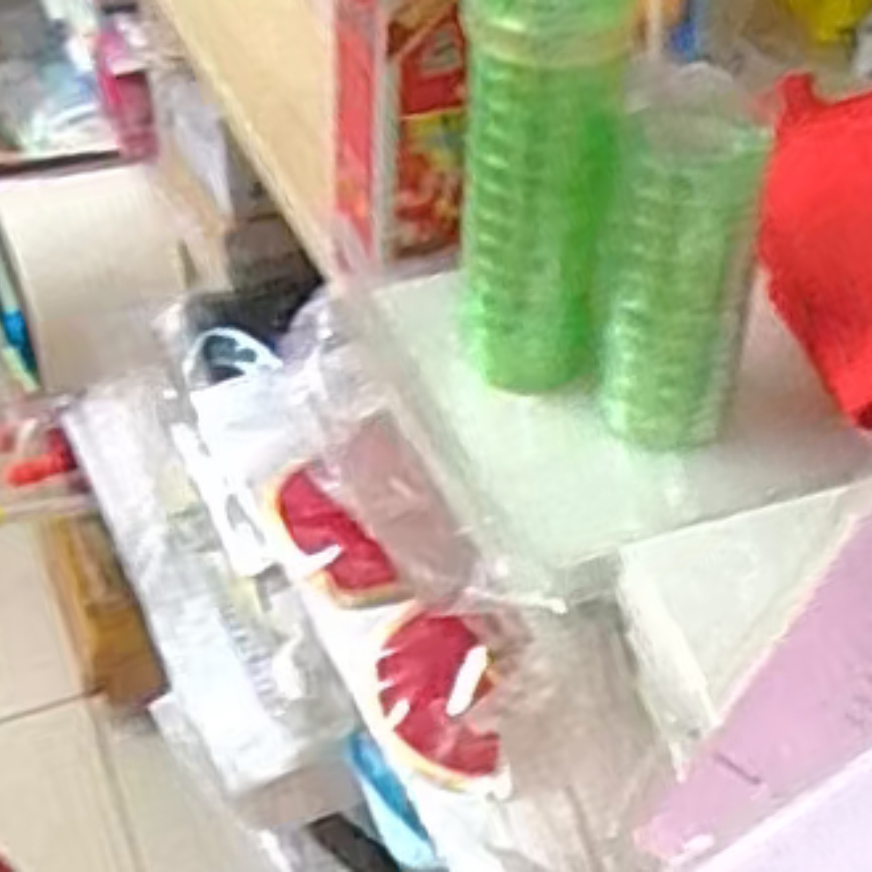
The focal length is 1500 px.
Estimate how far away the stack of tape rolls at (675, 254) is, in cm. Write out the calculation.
Edges: (705, 63), (654, 449)
Actual size ≈ 14.3 cm
Apparent size = √((705 - 654)² + (449 - 63)²) = 389 px
Distance = focal length · actual size / apparent size = 1500 · 14.3 / 389 = 55.1 cm
